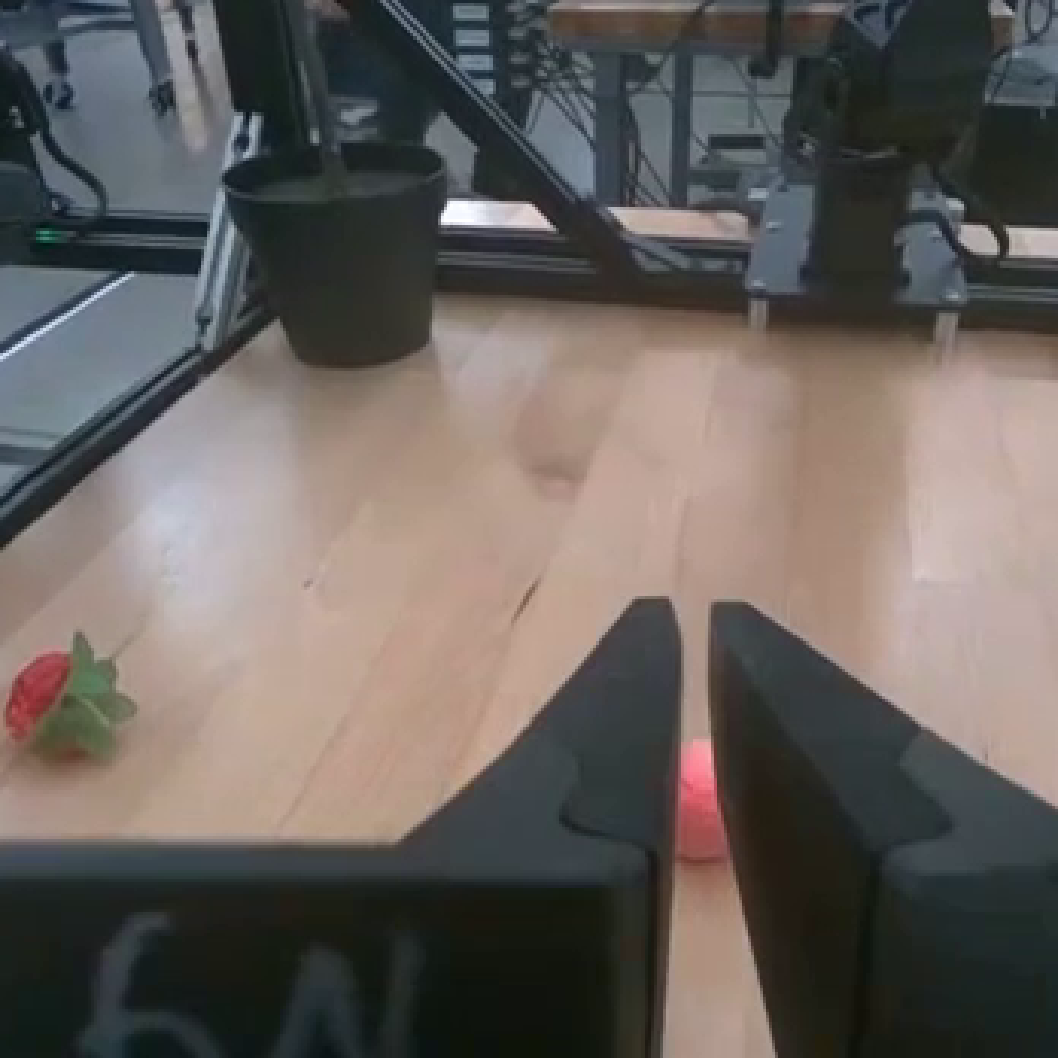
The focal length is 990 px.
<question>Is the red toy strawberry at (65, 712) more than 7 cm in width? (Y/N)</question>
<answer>N</answer>
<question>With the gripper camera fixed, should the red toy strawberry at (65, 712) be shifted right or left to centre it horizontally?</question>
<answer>Right</answer>
